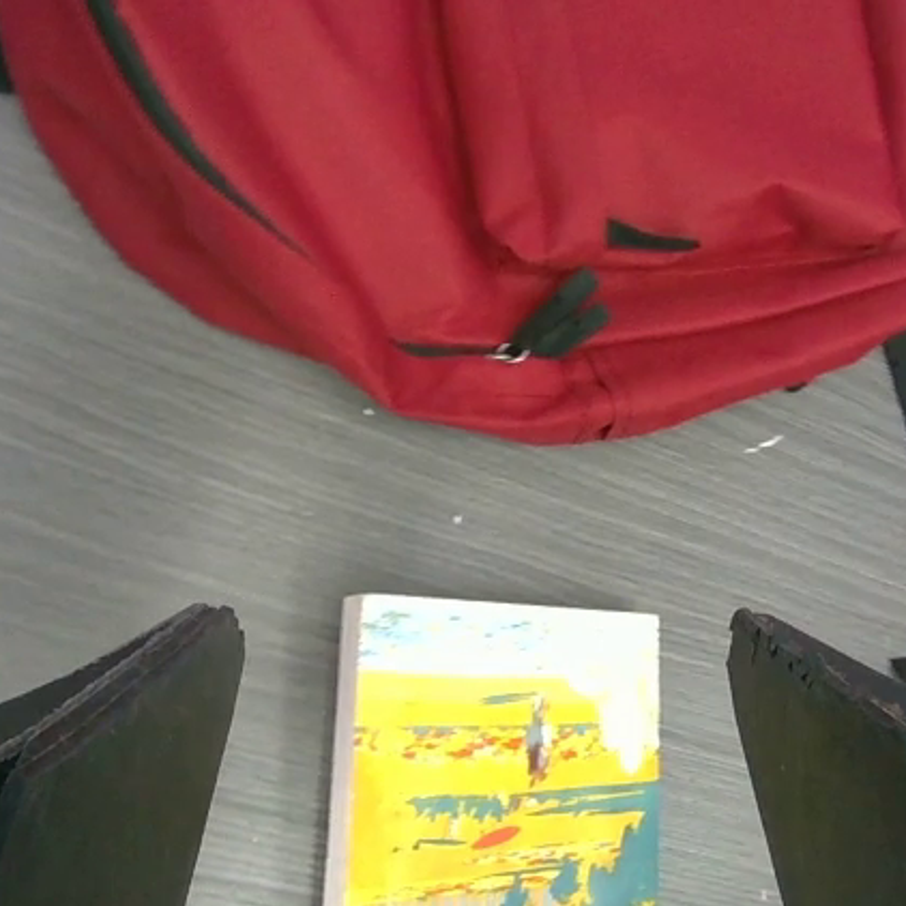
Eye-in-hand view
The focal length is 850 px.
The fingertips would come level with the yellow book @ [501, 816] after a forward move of 2.7 centimetres.
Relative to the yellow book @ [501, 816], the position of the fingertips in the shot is higher.
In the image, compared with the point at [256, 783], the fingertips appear higher.
